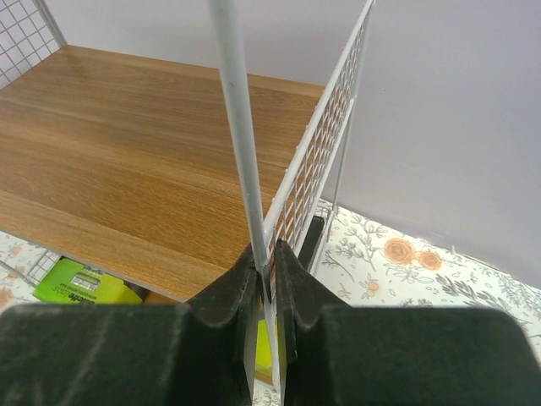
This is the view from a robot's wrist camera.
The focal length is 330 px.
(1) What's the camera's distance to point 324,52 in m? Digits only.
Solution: 0.357
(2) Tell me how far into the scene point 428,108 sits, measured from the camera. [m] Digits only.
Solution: 0.336
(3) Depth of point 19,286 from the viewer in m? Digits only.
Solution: 0.446
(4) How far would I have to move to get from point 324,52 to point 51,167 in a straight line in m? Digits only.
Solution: 0.284
